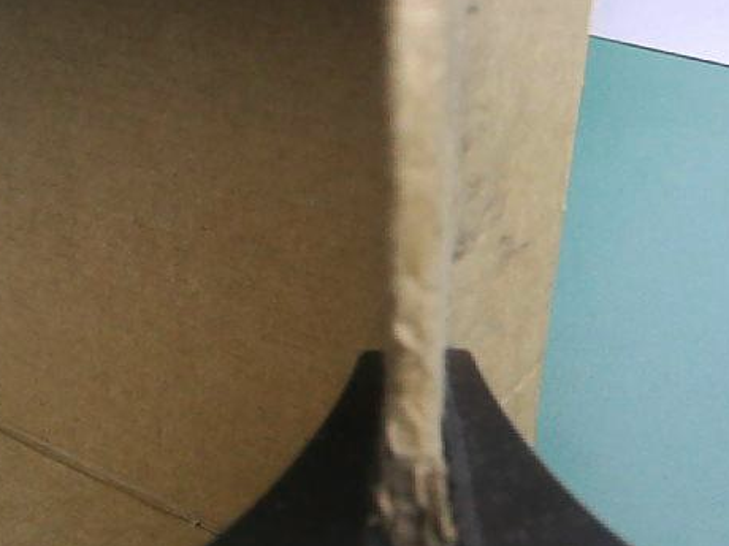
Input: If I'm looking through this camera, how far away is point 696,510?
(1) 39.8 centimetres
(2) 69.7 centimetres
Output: 1
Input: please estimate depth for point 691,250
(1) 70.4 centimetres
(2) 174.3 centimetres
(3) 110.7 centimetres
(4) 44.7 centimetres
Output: 4
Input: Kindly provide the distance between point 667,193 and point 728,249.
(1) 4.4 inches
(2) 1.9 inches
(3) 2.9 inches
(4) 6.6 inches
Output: 2
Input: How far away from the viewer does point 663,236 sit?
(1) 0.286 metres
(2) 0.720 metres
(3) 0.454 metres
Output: 3
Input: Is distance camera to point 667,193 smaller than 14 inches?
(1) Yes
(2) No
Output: 2
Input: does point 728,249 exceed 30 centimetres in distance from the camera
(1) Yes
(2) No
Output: 1
